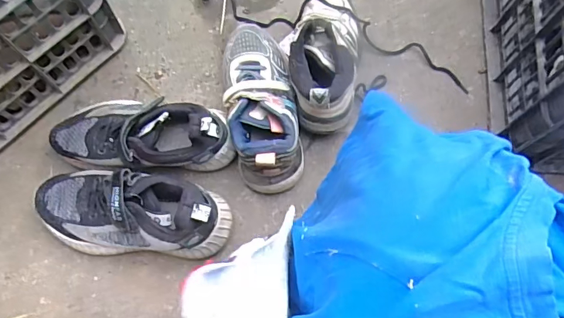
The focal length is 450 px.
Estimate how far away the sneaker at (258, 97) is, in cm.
56.4
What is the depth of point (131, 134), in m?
0.50
